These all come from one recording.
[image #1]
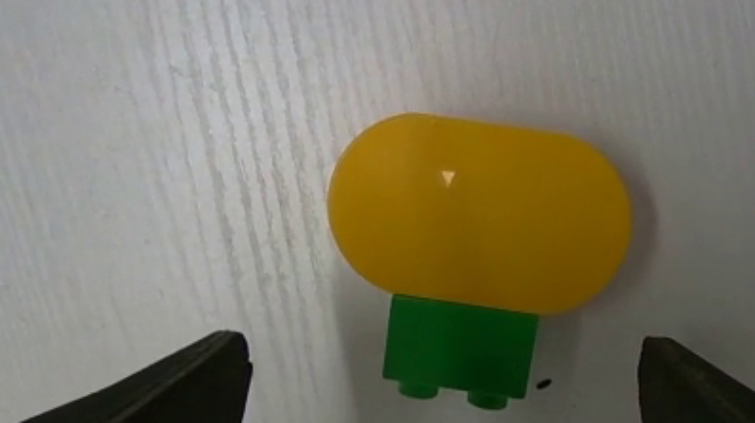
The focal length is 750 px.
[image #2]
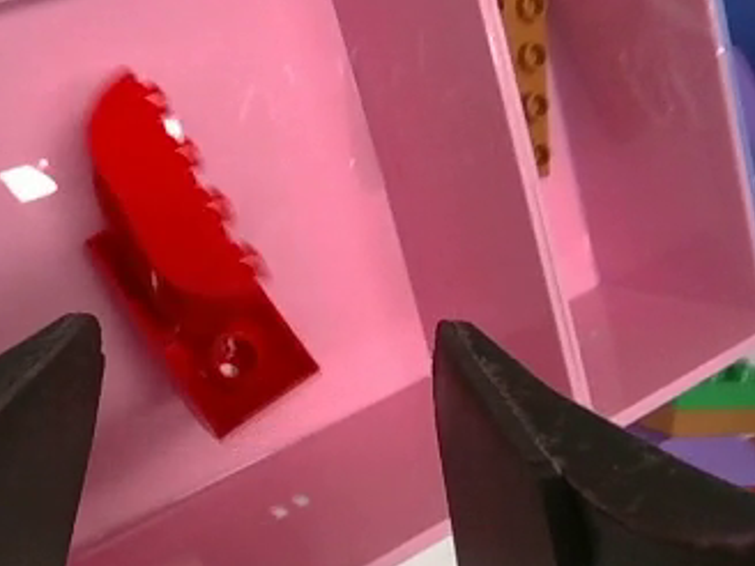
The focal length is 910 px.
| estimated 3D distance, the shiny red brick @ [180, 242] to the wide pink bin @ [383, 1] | 9.0cm. |
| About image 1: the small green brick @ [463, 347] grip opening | 2.0cm. |
